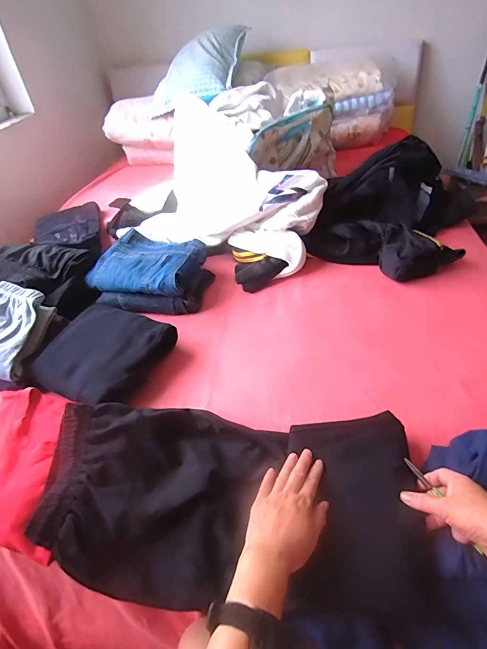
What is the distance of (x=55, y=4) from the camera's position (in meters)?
1.518

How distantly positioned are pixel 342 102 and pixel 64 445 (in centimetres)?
161.4

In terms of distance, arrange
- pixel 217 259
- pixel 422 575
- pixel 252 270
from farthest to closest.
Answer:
pixel 217 259
pixel 252 270
pixel 422 575

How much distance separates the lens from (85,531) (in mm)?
472

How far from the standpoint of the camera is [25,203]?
1408mm

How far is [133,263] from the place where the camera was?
85.2 cm

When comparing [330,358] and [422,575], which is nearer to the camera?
[422,575]

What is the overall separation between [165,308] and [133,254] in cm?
16.3

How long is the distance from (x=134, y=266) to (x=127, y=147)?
983mm

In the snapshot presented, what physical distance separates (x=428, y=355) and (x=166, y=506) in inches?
20.71

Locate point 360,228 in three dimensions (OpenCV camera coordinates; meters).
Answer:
(0.295, -0.242, 0.933)

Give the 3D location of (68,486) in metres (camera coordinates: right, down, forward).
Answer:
(-0.239, 0.221, 0.503)

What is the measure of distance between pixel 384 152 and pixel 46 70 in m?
1.366

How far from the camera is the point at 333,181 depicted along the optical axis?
1.072m

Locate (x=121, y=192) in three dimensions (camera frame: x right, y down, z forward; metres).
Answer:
(-0.449, -0.485, 1.353)

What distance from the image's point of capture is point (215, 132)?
112.7 centimetres

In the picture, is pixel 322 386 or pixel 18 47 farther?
pixel 18 47

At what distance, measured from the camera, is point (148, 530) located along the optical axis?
48.5 cm

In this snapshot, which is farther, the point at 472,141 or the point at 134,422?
the point at 472,141

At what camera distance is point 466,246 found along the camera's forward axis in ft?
3.286

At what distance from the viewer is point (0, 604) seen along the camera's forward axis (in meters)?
0.598

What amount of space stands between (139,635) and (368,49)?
238.2 centimetres

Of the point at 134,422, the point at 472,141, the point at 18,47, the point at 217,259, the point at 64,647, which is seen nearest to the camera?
the point at 134,422
